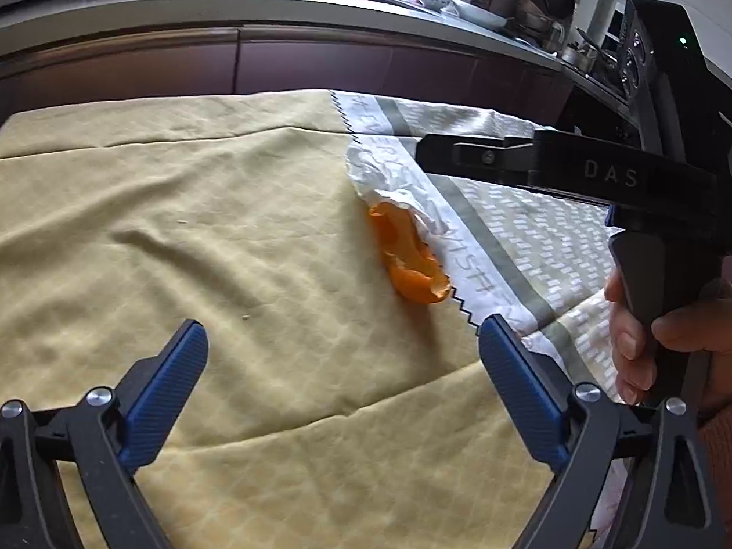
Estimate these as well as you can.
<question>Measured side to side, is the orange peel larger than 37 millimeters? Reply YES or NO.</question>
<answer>NO</answer>
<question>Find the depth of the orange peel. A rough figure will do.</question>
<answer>Roughly 184 millimeters</answer>
